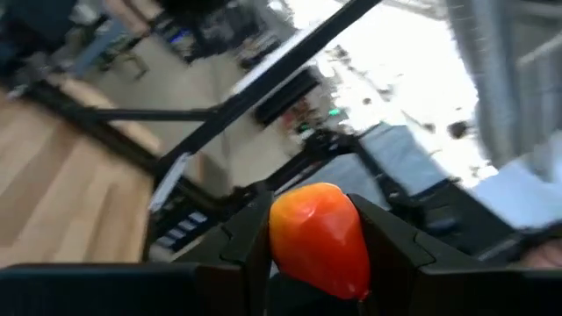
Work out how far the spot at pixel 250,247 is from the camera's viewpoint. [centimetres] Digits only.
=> 6.6
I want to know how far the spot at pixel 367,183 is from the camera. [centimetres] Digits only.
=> 219.5
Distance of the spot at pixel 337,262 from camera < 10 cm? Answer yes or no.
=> Yes.
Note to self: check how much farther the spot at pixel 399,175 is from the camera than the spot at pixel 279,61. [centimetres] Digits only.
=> 147.0
